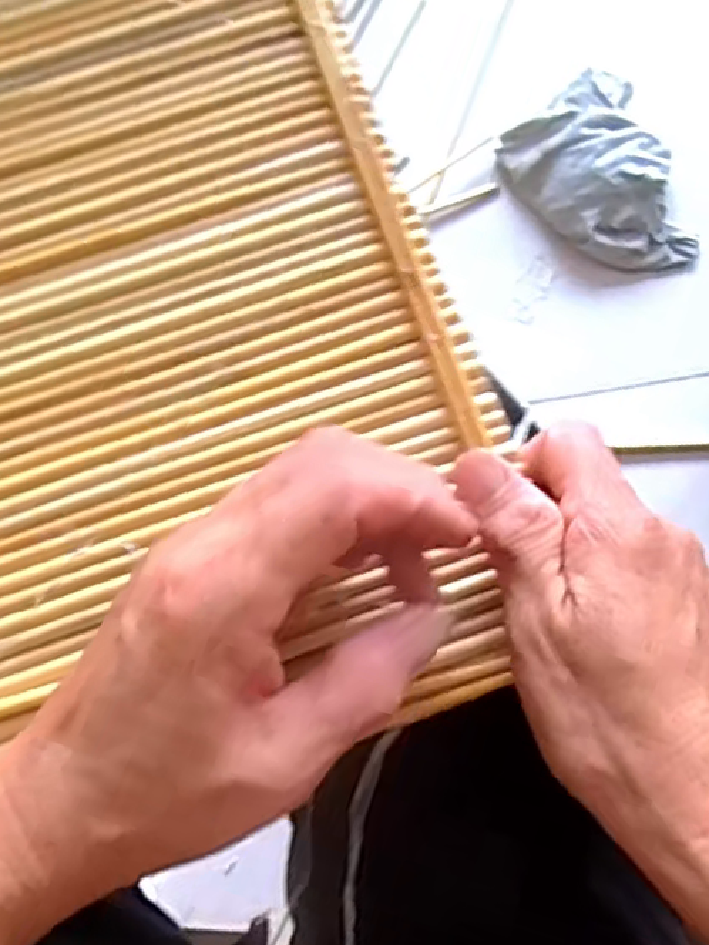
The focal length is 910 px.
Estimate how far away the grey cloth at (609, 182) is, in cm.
78.5
